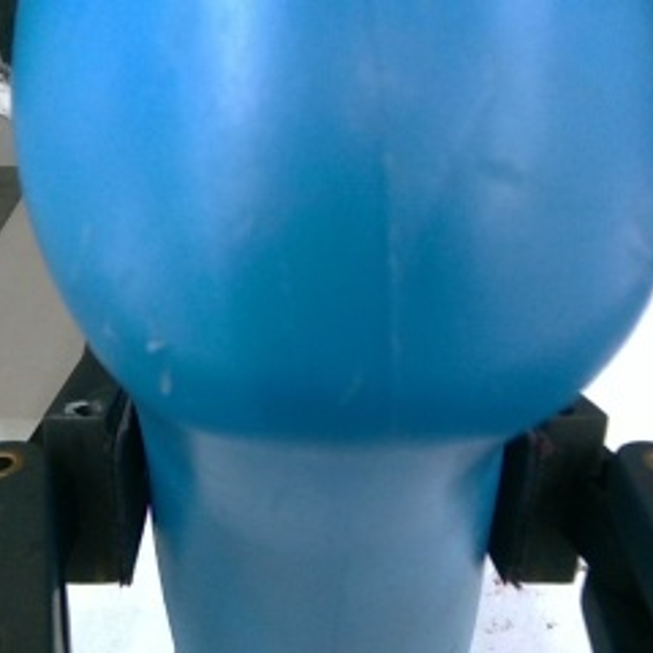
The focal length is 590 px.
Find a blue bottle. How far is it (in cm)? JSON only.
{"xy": [352, 186], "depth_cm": 4.2}
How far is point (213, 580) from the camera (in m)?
0.07
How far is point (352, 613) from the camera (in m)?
0.07
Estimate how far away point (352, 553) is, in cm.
6.5
